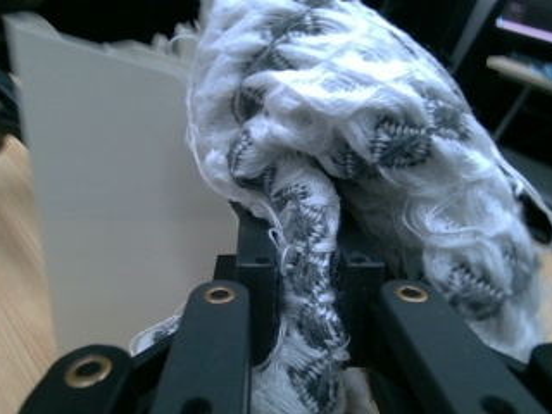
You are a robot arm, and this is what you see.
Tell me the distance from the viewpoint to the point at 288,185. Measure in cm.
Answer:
Close to 8.6 centimetres.
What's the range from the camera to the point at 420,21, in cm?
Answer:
Looks like 189.2 centimetres.
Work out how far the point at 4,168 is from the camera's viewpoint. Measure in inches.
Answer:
Roughly 12.4 inches from the viewpoint.
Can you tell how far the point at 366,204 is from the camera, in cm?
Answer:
9.1 centimetres from the camera.
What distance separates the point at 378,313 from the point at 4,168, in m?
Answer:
It's about 0.357 metres.
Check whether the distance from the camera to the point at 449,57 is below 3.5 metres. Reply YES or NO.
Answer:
YES
